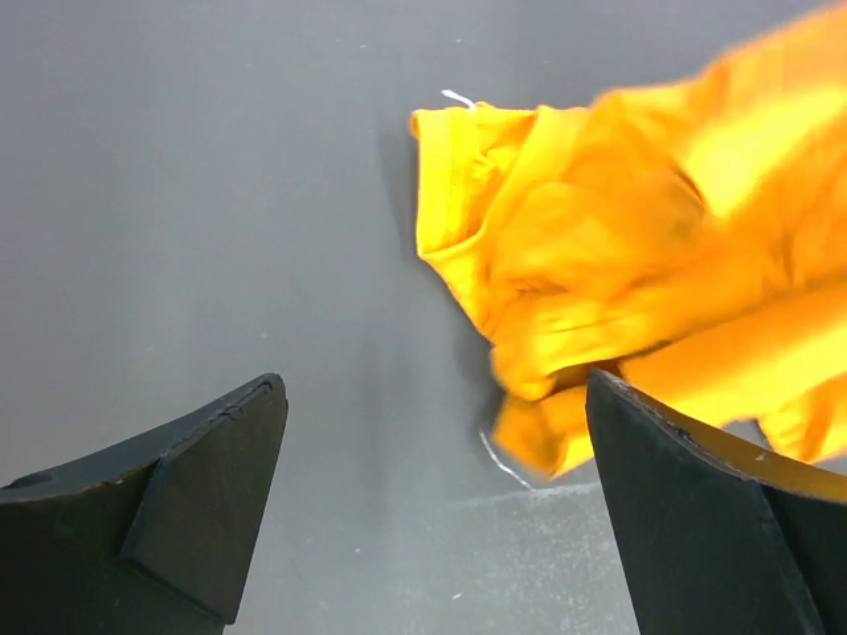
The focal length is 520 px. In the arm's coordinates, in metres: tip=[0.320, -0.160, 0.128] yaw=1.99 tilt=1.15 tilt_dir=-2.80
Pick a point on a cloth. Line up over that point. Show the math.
Cloth: pixel (649, 234)
Where the gripper would land: (396, 418)
Gap right in the image ≈ 0.109 m
Gap up in the image ≈ 0.080 m
Image right, in the arm's axes = (cos(yaw), sin(yaw)) = (cos(1.99), sin(1.99)) = (-0.407, 0.913)
Image up, in the arm's axes = (-sin(yaw), cos(yaw)) = (-0.913, -0.407)
Move = gap right × image right + gap up × image up = 0.109 × (-0.407, 0.913) + 0.080 × (-0.913, -0.407) = (-0.117, 0.067) m
Goal = tip + move = (0.320, -0.160) + (-0.117, 0.067) = (0.203, -0.093) m
Length of the move = √((-0.117)² + 0.067²) = 0.135 m
Lined up before moving (within 0.02 m)? 0.135 ≥ 0.02, so no
